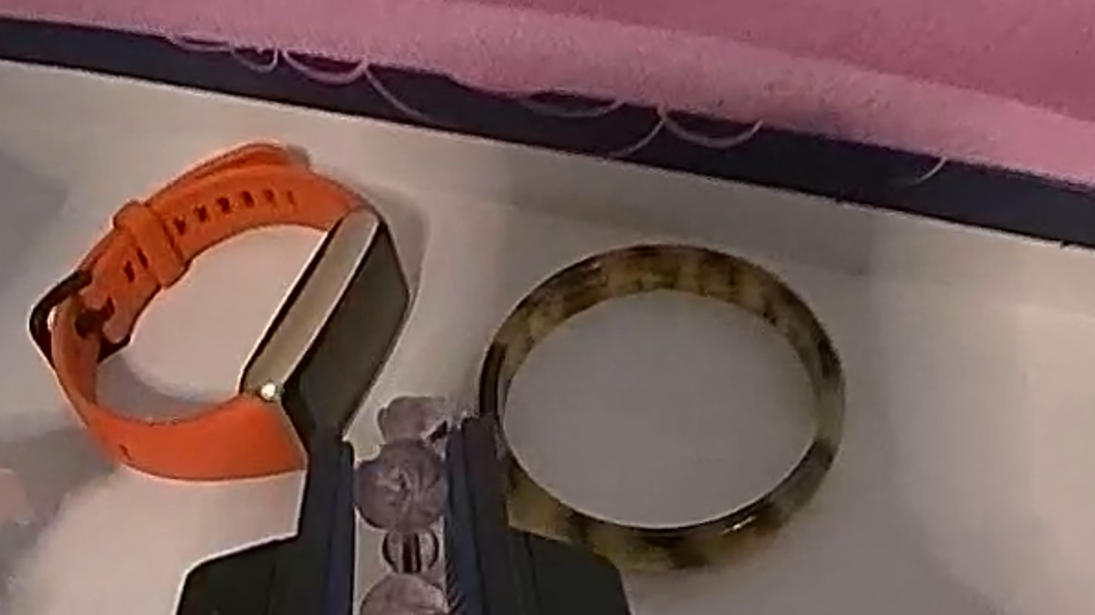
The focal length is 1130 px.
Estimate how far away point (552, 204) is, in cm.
21.3
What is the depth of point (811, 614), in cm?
15.4
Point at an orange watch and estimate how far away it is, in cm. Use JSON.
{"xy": [316, 362], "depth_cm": 18.3}
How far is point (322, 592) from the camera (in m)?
0.09
